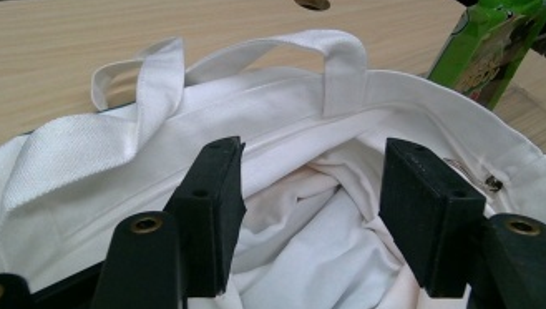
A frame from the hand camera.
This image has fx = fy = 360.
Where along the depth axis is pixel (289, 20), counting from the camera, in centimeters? Depth: 42.7 cm.
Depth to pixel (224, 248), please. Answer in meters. I'd estimate 0.085 m.
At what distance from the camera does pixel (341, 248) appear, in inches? 8.8 in.
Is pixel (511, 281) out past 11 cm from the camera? No
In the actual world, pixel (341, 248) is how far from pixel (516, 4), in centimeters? 18.3 cm
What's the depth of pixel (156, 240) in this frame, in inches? Looks like 2.7 in.
